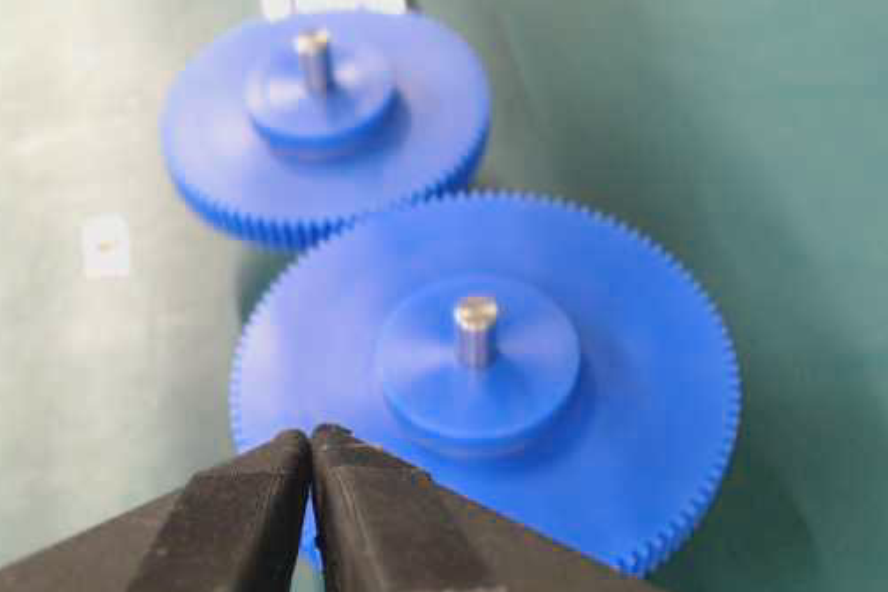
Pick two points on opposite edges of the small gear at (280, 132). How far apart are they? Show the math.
Physical span ≈ 12.1 cm
Edges: (172, 175), (475, 57)
Apparent span = √((475 - 172)² + (175 - 57)²) = 325 px
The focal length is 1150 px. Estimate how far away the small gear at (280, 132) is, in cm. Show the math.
Distance from the camera = focal length · physical span / apparent span = 1150 · 12.1 / 325 = 42.8 cm
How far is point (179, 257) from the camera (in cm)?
45.1
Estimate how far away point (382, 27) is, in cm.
43.8
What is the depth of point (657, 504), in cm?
30.7
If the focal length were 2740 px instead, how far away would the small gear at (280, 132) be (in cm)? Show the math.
Distance from the camera = focal length · physical span / apparent span = 2740 · 12.1 / 325 = 102.0 cm
